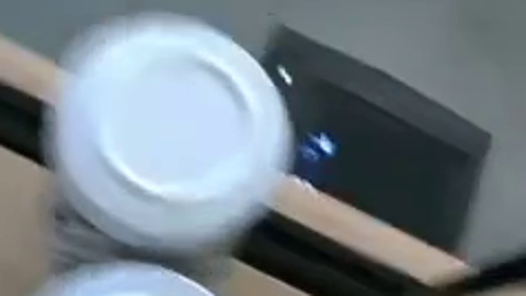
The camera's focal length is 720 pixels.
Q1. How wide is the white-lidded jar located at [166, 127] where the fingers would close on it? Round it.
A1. 5 centimeters

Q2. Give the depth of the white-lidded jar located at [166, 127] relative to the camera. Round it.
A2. 14 centimeters

